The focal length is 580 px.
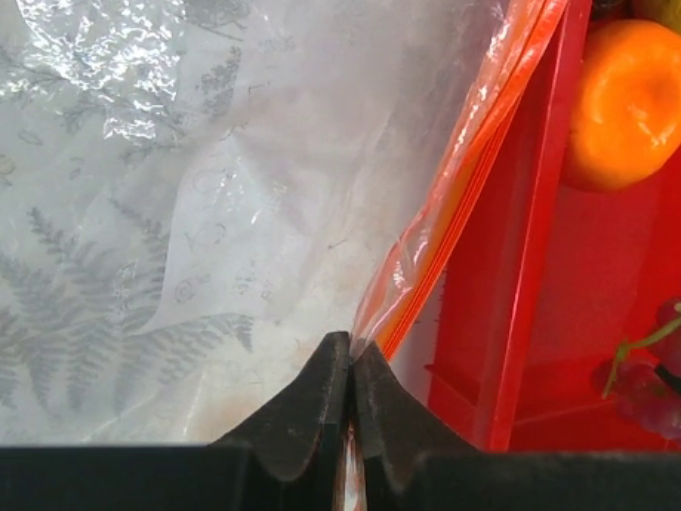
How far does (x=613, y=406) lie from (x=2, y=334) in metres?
0.38

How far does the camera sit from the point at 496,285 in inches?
10.09

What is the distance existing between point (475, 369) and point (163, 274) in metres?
0.15

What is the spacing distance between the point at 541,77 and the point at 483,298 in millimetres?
103

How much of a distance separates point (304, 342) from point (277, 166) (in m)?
0.09

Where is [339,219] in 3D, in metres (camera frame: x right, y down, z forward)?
(0.000, -0.017, 0.286)

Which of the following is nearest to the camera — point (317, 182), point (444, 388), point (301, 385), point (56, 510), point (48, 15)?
point (56, 510)

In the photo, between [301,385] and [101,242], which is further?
[101,242]

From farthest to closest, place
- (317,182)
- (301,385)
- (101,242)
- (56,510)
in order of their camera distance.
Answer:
1. (317,182)
2. (101,242)
3. (301,385)
4. (56,510)

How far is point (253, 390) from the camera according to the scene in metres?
0.29

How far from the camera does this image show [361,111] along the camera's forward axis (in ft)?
0.90

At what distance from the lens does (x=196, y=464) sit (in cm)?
3.2

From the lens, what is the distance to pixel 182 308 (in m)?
0.27

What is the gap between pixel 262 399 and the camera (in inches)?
11.64

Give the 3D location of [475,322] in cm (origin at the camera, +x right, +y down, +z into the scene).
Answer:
(6.7, 3.3, 28.4)

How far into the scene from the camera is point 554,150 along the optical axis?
0.23 metres

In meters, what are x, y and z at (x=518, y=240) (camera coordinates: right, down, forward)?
(0.074, -0.006, 0.239)

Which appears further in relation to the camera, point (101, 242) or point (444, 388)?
point (444, 388)

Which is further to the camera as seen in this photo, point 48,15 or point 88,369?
point 88,369

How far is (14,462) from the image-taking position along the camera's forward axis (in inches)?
1.27

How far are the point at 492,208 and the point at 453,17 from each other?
9.4cm

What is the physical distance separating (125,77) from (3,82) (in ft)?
0.14

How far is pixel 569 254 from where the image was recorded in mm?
353
